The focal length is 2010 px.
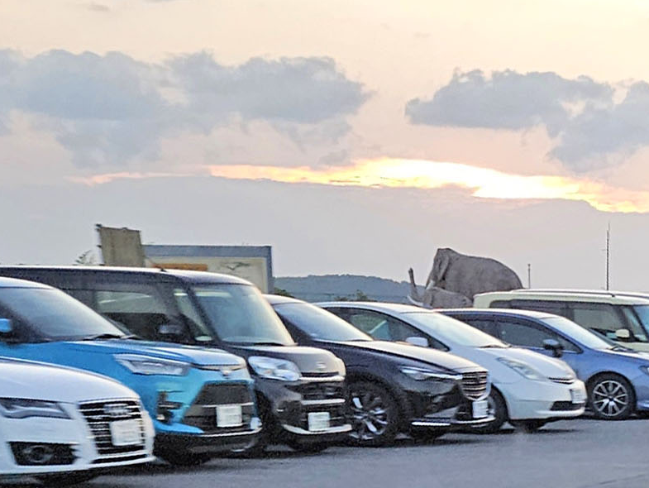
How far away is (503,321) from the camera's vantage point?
1053 inches

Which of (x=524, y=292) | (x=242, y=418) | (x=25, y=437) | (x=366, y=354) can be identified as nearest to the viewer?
(x=25, y=437)

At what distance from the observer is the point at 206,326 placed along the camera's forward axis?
61.0 ft

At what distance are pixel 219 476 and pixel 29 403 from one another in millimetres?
2528

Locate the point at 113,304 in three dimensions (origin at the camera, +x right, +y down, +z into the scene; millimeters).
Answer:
(-1955, 566, 18724)

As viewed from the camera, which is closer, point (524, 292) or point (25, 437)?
point (25, 437)

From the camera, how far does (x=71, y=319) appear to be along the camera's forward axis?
1719cm

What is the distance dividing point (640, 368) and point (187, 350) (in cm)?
1148

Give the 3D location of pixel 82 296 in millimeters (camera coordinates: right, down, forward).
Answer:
(-2263, 493, 18878)

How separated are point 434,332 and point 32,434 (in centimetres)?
1006

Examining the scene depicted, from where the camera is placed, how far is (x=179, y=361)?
54.8ft

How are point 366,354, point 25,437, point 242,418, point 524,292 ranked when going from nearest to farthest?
1. point 25,437
2. point 242,418
3. point 366,354
4. point 524,292

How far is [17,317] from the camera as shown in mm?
16786

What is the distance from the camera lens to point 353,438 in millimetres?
20873

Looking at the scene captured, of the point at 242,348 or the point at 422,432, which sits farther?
the point at 422,432

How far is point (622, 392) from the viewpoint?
2703 centimetres

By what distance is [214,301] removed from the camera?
18913 millimetres

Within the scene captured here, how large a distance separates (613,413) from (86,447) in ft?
45.6

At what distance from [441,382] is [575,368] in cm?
666

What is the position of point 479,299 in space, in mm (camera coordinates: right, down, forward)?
(2412, 858, 31304)

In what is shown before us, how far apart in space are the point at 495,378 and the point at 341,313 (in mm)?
2101

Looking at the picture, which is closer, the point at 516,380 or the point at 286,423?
the point at 286,423

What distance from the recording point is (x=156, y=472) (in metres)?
16.8
